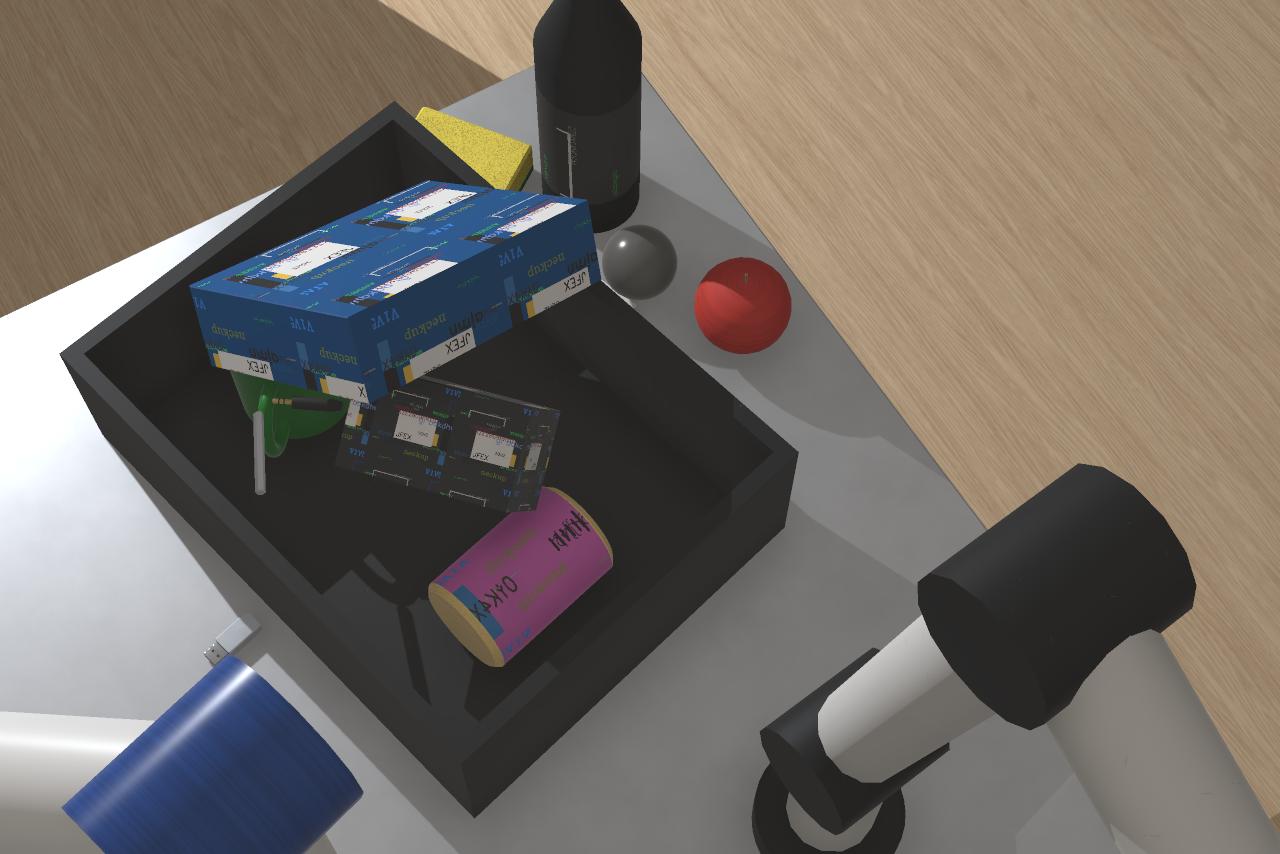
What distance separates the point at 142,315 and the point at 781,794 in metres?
0.538

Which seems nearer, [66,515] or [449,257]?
[449,257]

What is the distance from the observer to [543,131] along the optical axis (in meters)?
1.372

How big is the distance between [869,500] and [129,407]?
0.519m

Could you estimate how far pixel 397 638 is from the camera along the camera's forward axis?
1.298 meters

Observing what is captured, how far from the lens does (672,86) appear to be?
228.7 centimetres

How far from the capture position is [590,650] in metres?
1.182

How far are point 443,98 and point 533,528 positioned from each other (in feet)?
3.712

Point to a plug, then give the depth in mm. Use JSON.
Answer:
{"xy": [234, 638], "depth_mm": 1292}

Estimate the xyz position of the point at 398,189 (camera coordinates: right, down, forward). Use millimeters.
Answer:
(-183, -180, 1428)

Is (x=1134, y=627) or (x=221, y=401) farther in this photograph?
(x=221, y=401)

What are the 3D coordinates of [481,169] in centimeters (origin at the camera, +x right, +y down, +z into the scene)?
(-12.2, -19.8, 144.5)

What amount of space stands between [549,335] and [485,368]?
0.055 metres

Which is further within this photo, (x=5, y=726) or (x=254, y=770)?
(x=5, y=726)

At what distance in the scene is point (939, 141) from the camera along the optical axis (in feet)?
7.391

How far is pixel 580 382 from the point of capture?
4.567ft

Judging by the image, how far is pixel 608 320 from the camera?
1.301 m

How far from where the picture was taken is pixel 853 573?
1328mm
